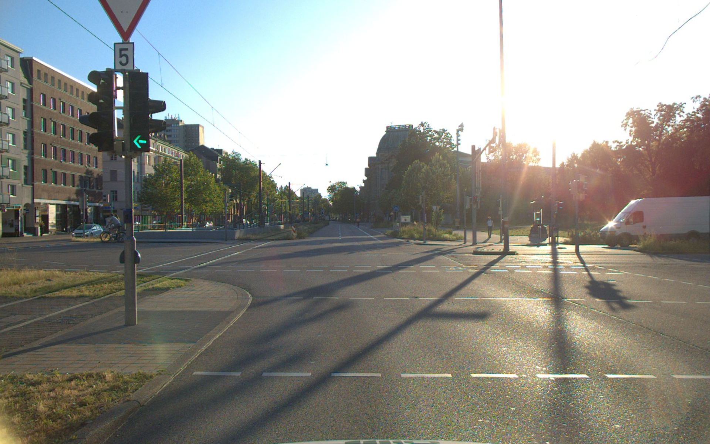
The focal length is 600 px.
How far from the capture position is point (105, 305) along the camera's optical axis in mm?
10980

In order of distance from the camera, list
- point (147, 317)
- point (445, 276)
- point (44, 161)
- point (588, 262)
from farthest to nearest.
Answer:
point (44, 161), point (588, 262), point (445, 276), point (147, 317)

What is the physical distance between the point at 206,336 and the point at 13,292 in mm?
7253

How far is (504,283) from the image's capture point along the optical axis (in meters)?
14.4

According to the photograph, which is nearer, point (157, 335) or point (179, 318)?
point (157, 335)

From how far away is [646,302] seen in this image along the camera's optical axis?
1164cm

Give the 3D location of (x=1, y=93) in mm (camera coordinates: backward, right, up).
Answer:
(-64706, -38964, 12887)

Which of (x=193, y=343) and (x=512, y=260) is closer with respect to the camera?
(x=193, y=343)

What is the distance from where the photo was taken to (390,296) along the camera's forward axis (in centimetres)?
1191

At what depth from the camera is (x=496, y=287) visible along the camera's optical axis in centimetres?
1355

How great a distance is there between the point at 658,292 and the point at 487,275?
4.41 metres

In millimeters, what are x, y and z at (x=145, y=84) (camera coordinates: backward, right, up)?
(-8382, -3027, 1797)

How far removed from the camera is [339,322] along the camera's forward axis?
9.05 m

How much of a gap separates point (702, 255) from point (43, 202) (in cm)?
7407

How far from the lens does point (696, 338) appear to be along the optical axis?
26.0ft

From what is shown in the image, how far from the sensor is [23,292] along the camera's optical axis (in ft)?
42.0

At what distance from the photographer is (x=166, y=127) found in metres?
8.76

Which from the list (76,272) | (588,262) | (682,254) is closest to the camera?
(76,272)

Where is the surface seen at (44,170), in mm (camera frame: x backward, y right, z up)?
(-75482, -39941, 5785)

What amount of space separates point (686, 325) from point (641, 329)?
0.87 meters

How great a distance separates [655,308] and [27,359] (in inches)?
390

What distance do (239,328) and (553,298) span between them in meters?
6.58

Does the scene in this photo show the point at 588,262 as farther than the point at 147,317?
Yes
